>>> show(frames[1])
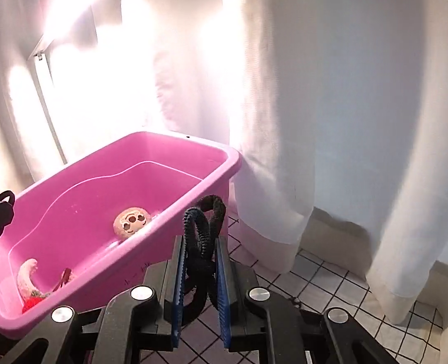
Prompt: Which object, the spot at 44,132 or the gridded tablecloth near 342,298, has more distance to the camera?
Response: the spot at 44,132

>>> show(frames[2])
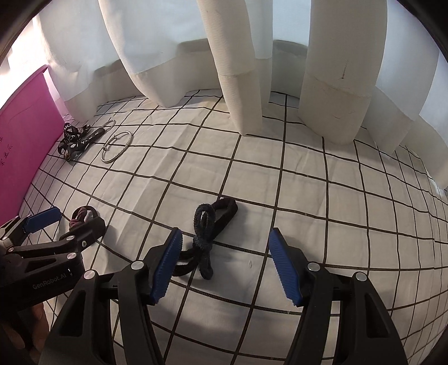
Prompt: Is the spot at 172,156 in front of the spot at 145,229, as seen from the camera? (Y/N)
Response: N

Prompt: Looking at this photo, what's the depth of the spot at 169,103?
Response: about 22.7 centimetres

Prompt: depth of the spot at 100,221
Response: about 12.2 centimetres

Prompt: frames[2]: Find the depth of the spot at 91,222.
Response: about 11.2 centimetres

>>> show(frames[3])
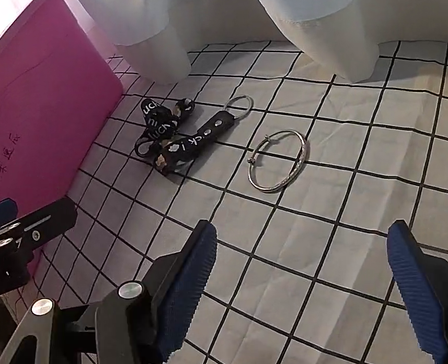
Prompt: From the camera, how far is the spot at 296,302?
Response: about 18.6 centimetres

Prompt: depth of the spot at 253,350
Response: about 18.6 centimetres

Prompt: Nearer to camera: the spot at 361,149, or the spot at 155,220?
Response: the spot at 361,149

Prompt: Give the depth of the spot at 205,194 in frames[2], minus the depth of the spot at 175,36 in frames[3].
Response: -18.8 centimetres

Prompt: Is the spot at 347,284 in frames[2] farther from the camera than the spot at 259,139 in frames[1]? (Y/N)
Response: N

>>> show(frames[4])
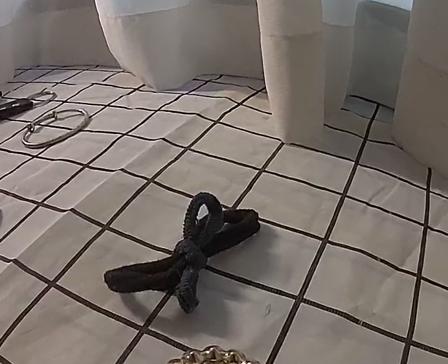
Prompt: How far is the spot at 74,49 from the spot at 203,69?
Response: about 15.8 centimetres

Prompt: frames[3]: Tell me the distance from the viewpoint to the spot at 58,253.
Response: about 33.7 centimetres

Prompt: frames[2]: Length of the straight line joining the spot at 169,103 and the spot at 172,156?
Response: about 11.1 centimetres

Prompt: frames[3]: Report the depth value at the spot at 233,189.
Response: about 25.1 centimetres

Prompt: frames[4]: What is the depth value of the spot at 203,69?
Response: about 36.0 centimetres

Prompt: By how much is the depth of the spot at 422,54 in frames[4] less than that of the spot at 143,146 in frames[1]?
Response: 24.6 centimetres

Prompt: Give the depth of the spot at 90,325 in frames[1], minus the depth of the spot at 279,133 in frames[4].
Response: -19.0 centimetres

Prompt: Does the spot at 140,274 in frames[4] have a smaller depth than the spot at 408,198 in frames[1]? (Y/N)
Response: Y

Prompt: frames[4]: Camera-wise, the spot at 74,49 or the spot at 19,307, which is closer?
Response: the spot at 19,307

